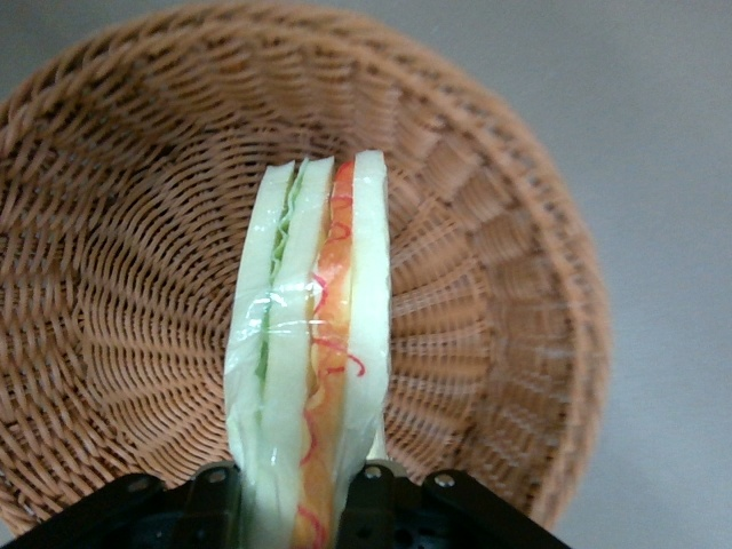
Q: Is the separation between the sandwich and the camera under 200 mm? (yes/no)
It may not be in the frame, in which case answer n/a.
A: yes
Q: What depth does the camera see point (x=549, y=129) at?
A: 218 mm
